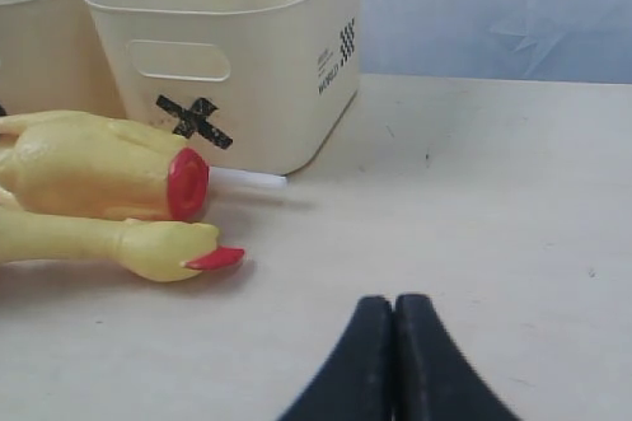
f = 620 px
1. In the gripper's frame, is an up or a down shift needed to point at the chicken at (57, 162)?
down
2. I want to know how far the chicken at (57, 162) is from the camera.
410 millimeters
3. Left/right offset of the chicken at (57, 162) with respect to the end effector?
left 214 millimeters
